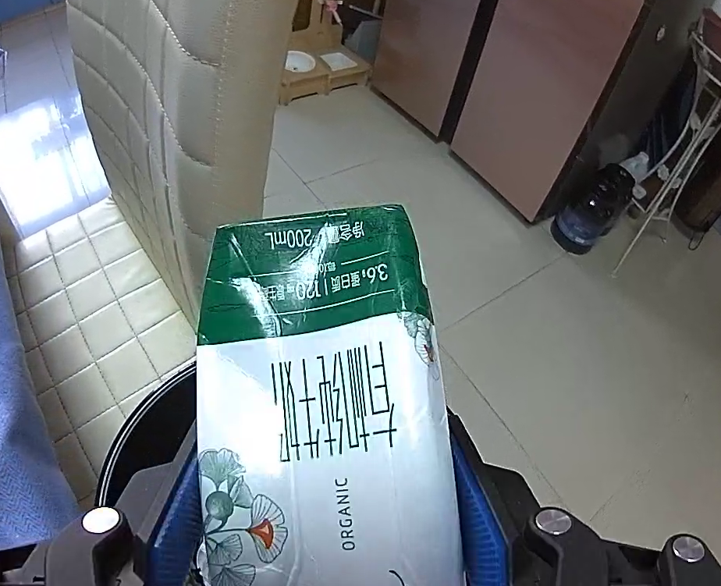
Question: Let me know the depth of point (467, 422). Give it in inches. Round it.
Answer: 41 in.

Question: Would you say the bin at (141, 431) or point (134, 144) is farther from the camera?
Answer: Point (134, 144).

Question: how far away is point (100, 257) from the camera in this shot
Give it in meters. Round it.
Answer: 0.59 m.

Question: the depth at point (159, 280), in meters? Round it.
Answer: 0.58 m.

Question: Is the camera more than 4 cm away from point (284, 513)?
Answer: Yes.

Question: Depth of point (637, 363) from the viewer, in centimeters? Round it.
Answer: 121 cm.

